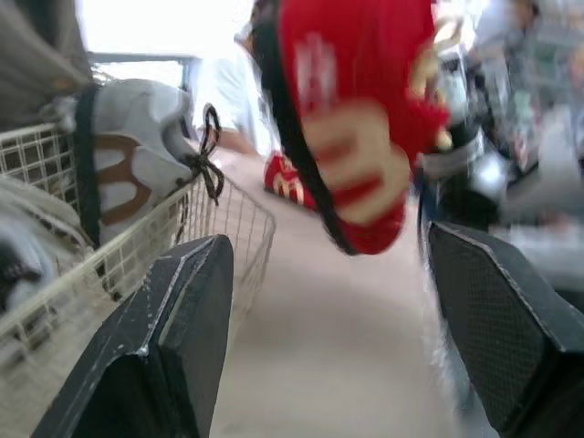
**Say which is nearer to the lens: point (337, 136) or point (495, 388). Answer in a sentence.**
For point (337, 136) versus point (495, 388), closer to the camera is point (495, 388).

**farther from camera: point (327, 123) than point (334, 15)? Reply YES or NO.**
YES

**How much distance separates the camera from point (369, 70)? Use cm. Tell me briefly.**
The photo places point (369, 70) at a depth of 12.9 centimetres.

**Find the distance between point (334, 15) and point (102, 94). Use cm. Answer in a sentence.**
The vector from point (334, 15) to point (102, 94) has a length of 18.4 centimetres.

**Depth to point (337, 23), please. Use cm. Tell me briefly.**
Point (337, 23) lies at roughly 12.1 centimetres from the camera.

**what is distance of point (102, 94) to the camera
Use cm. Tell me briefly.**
From the lens, point (102, 94) is about 23.8 centimetres away.

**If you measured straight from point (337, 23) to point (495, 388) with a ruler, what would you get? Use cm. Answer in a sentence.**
Measured point to point, point (337, 23) and point (495, 388) are 11.3 centimetres apart.

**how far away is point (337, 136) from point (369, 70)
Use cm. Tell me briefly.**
Point (369, 70) and point (337, 136) are 2.7 centimetres apart.

